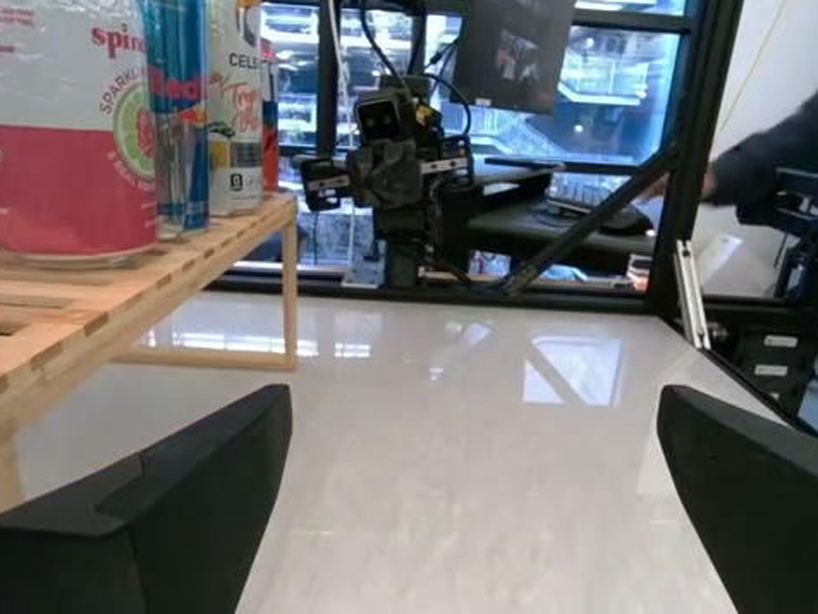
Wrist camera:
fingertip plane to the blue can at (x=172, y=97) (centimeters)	20.5
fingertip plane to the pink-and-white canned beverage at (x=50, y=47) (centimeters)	12.7
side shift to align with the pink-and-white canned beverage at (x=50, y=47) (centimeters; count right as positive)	-14.7
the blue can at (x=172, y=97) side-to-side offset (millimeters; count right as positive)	-137
